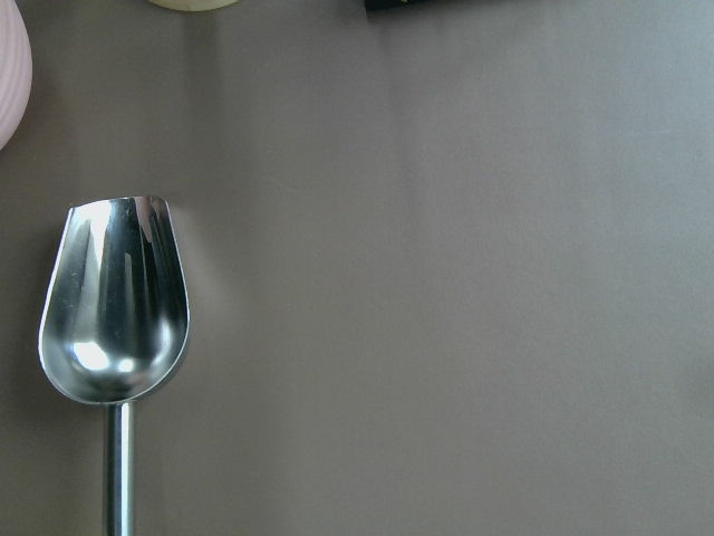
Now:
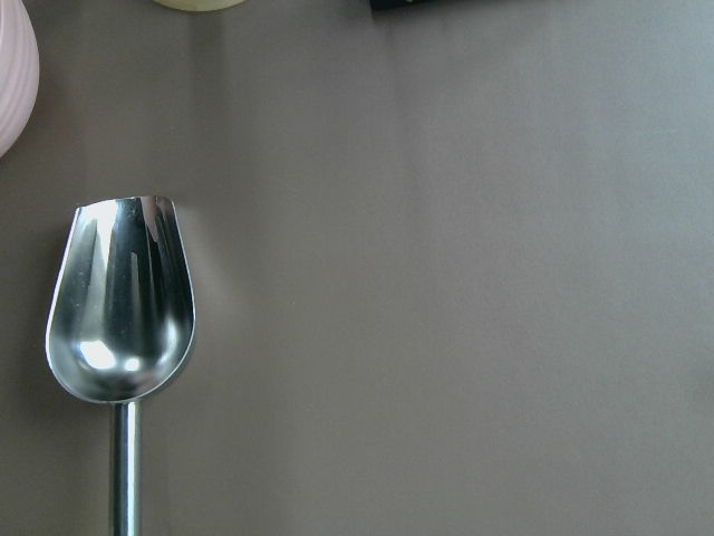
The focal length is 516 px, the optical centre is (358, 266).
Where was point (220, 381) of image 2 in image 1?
[214, 382]
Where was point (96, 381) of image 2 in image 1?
[89, 382]
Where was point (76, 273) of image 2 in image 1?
[69, 273]
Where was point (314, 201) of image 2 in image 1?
[308, 201]
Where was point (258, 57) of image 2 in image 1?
[252, 57]
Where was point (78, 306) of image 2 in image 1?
[71, 307]
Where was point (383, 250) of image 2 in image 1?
[378, 250]
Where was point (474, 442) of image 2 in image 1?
[470, 443]
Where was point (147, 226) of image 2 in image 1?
[141, 226]
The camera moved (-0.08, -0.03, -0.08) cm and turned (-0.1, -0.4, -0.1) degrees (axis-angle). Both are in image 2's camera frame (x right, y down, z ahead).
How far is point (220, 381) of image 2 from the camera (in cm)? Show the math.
Same point in image 1: (214, 382)
Lens distortion: small
Without the rotation = (214, 382) rotated by (0.1, 0.4, 0.1) degrees = (218, 381)
Shift in x = 218 - 220 = -2 px, too small to triangulate
Depth ≈ 37.2 cm
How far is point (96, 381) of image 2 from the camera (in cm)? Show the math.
Same point in image 1: (89, 382)
Lens distortion: small
Without the rotation = (89, 382) rotated by (0.1, 0.4, 0.1) degrees = (93, 380)
Shift in x = 93 - 96 = -3 px, too small to triangulate
Depth ≈ 33.9 cm
